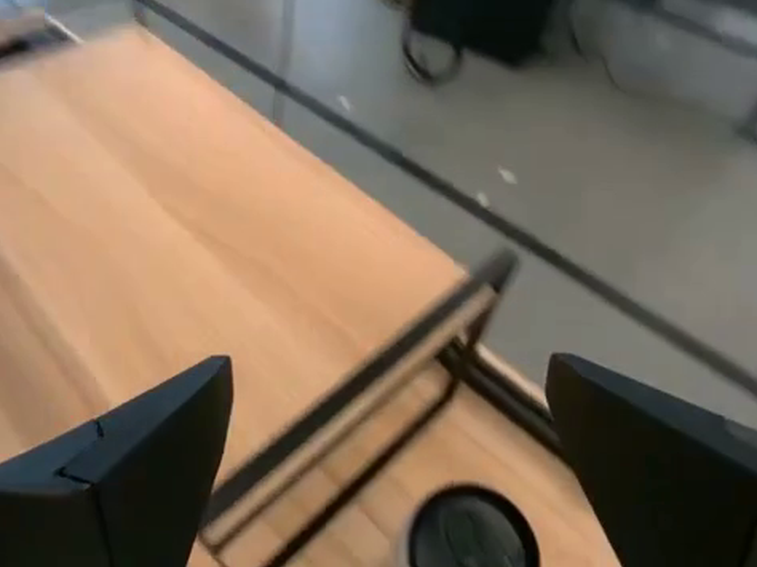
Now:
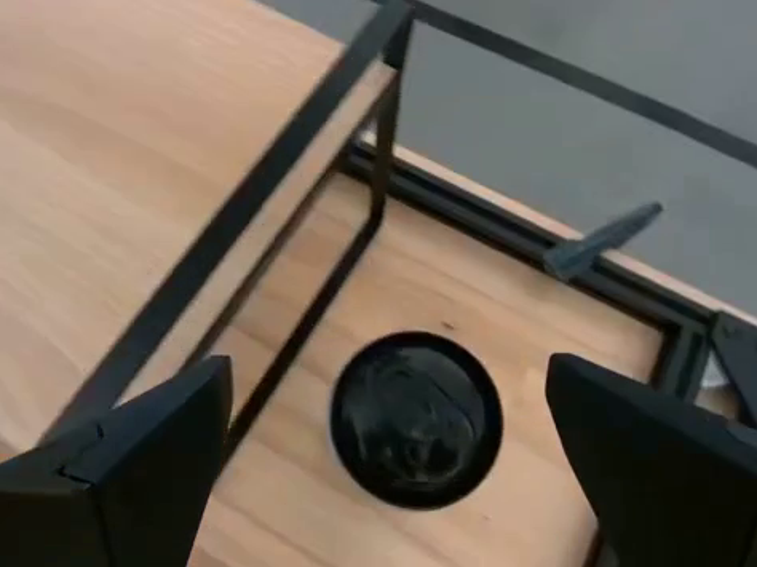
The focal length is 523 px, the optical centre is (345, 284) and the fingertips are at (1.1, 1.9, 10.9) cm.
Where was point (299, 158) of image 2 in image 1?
[419, 341]
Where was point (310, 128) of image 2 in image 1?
[431, 322]
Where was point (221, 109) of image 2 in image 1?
[370, 292]
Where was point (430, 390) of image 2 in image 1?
[485, 535]
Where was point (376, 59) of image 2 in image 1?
[485, 285]
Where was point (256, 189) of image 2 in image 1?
[389, 357]
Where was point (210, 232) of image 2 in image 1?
[352, 380]
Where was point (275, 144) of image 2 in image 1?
[410, 330]
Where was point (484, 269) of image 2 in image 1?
[526, 459]
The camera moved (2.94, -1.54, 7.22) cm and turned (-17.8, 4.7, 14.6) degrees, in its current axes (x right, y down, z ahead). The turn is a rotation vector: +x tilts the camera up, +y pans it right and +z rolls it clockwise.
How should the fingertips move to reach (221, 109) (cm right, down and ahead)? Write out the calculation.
Match in image 1: (370, 292)
Lens distortion: small
With the camera's turn undone = (370, 292) rotated by (17.8, -4.7, -14.6) degrees = (307, 125)
Parallax in x = 307 − 221 = 86 px
Pixels from centre = 307 − 345 = -38 px
Depth = (focal length × move right − pixels from centre × move ahead) / parallax = (523 × 2.94 − (-38) × 7.22) / 86 = (1537.62 − (-274.36)) / 86 = 1811.98 / 86 = 21.1 cm
Right of the camera = (x − centre x) × depth / focal length = (221 − 345) × 21.1 / 523 = -5.0 cm
Down from the camera = (y − centre y) × depth / focal length = (109 − 284) × 21.1 / 523 = -7.1 cm
Offset = (right, down, depth) − fingertips = (-5.0, -7.1, 21.1) − (1.1, 1.9, 10.9) = (-6.1, -9.0, 10.2) cm
Between the fingers? no
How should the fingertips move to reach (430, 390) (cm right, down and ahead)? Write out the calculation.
Match in image 1: (485, 535)
Lens distortion: small
With the camera's turn undone = (485, 535) rotated by (17.8, -4.7, -14.6) degrees = (464, 322)
Parallax in y = 322 − 390 = -68 px
Pixels from centre = 322 − 284 = 38 px
Depth = (focal length × move down − pixels from centre × move ahead) / parallax = (523 × (-1.54) − 38 × 7.22) / (-68) = (-805.42 − 274.36) / (-68) = -1079.78 / (-68) = 15.9 cm
Right of the camera = (x − centre x) × depth / focal length = (430 − 345) × 15.9 / 523 = 2.6 cm
Down from the camera = (y − centre y) × depth / focal length = (390 − 284) × 15.9 / 523 = 3.2 cm
Offset = (right, down, depth) − fingertips = (2.6, 3.2, 15.9) − (1.1, 1.9, 10.9) = (1.5, 1.3, 5.0) cm
Between the fingers? no
